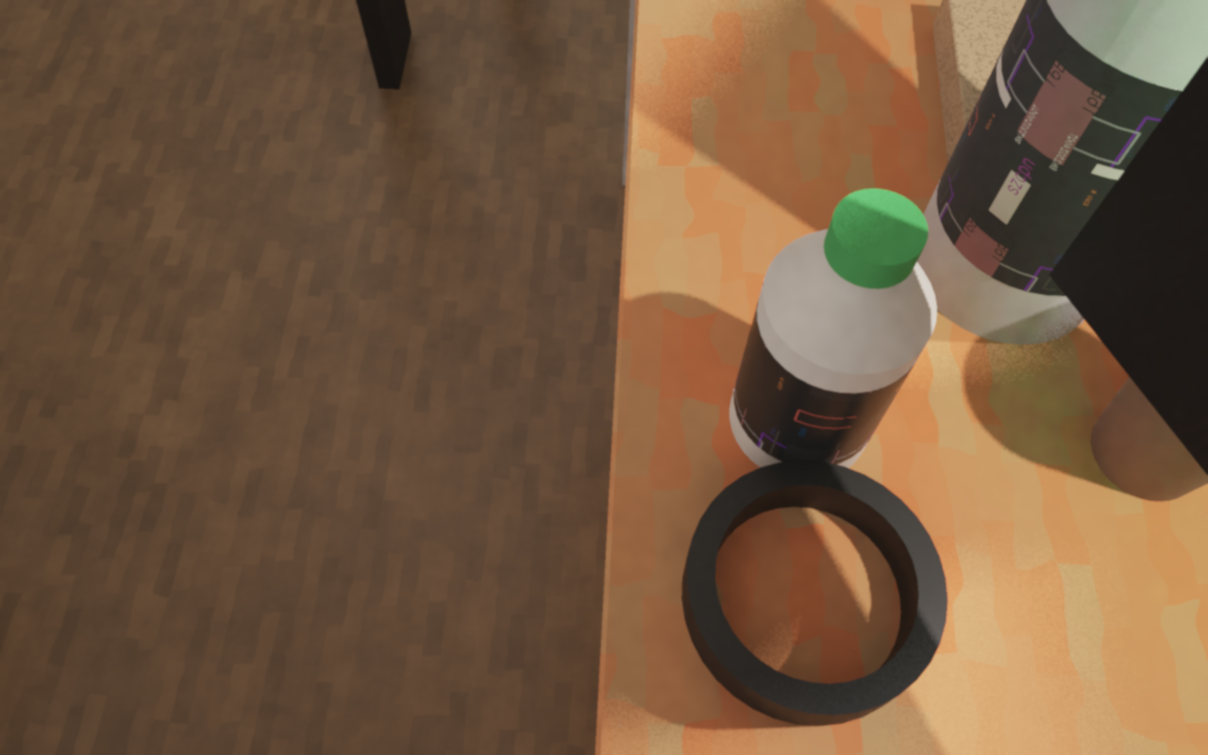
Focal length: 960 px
Question: Tell me whether the bottle at (834, 334) is closer to the camera than point (557, 18).
Answer: Yes.

Question: Quick one: depth of point (615, 218) (centimetres)?
Answer: 165.5

Question: Given point (1034, 243) and point (874, 350), return the one farther from the camera.
Answer: point (1034, 243)

Question: Can you tell how far point (65, 51) is from the camera (centimetres)?
Answer: 183.3

Question: Length of the straight line joining point (557, 18) and the bottle at (834, 334) (centimetres)?
Answer: 172.6

